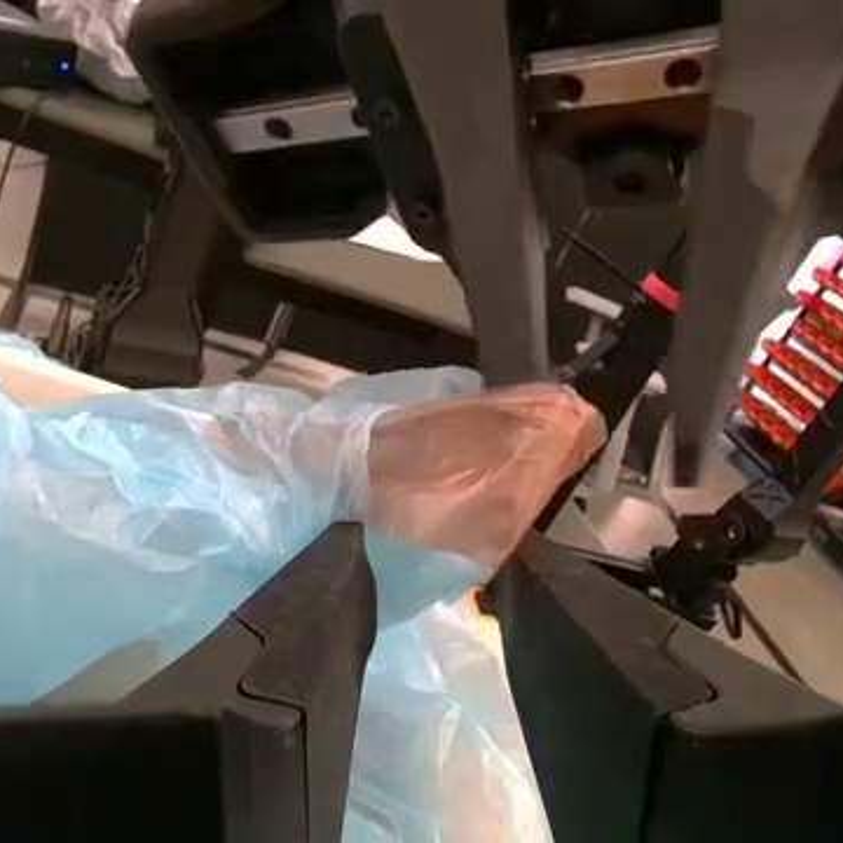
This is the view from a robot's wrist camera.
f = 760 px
1. left/right + up/down from the gripper's centerline to the bag at pixel 425,478
left by 3 mm, up by 13 mm
2. How far into the scene is the bag at pixel 425,478, counting from the camera?
105 mm
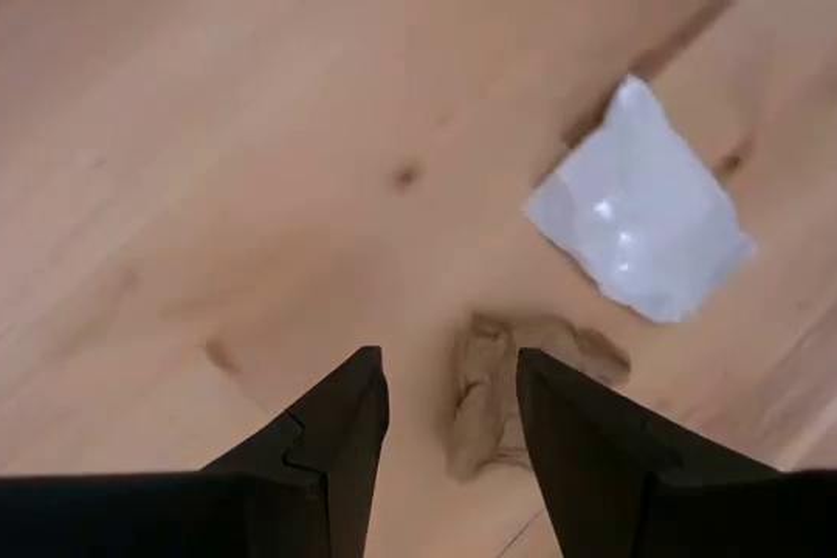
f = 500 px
3. left/right + up/down from the gripper's centerline to the brown wad at pixel 506,394
right by 26 mm, down by 48 mm
4. How far into the scene is the brown wad at pixel 506,394, counting from the camera?
189 mm
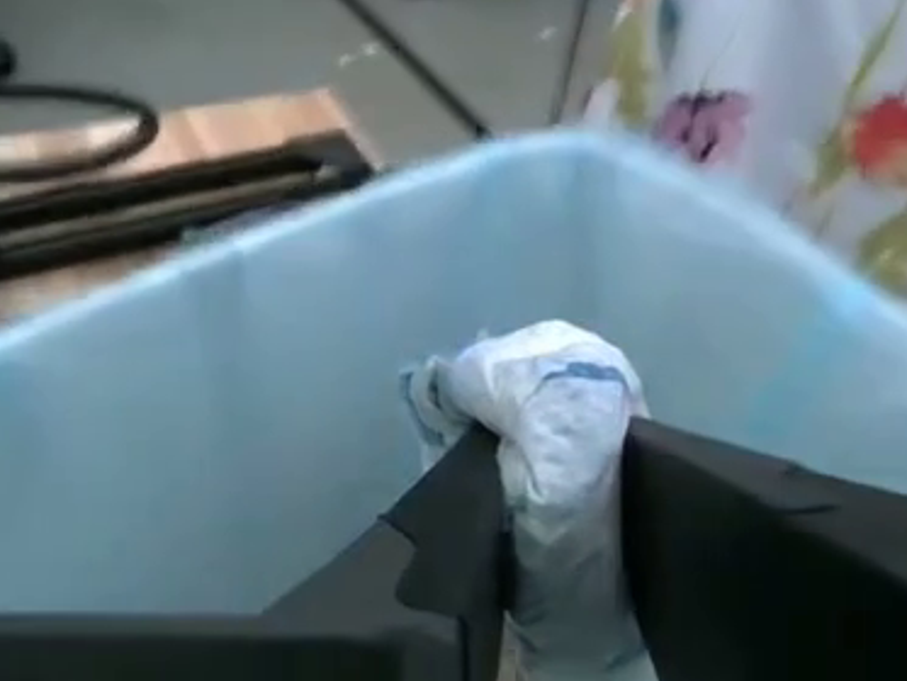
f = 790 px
5. left/right + up/down from the gripper's centerline to the white tissue wad at pixel 545,419
left by 2 mm, up by 11 mm
6. How far into the scene is the white tissue wad at pixel 545,419, counting from the camera?
95 mm
